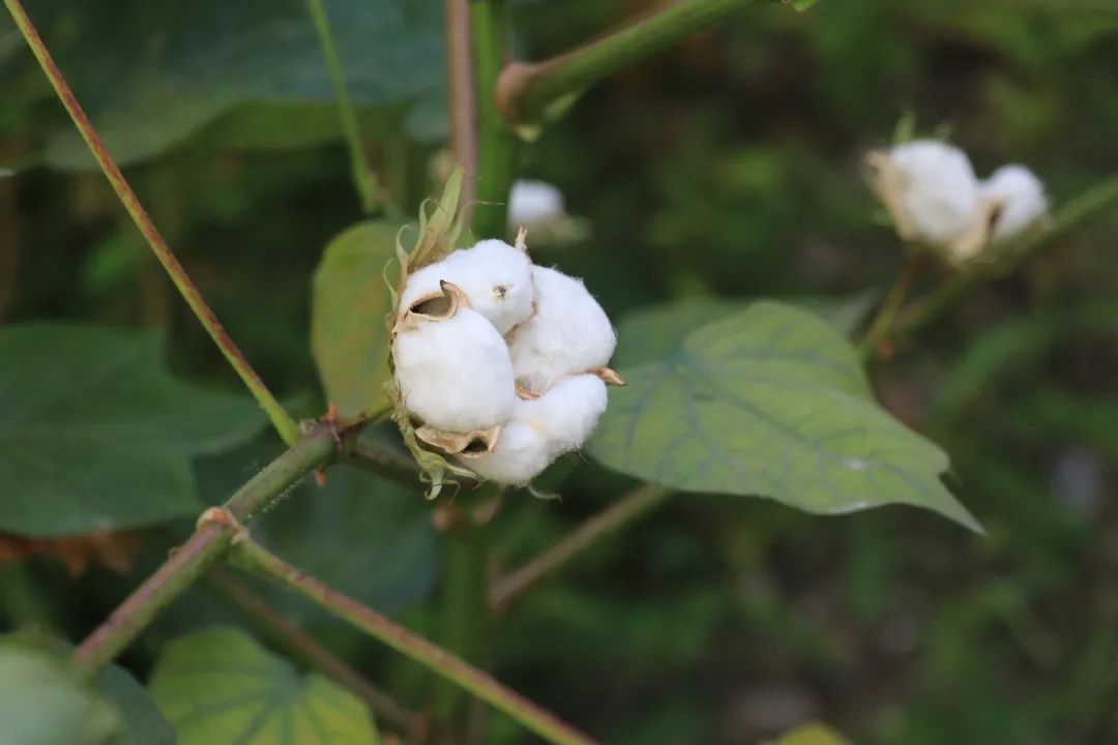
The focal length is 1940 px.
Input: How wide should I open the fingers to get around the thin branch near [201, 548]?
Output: 7 mm
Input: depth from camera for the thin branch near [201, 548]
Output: 382 mm
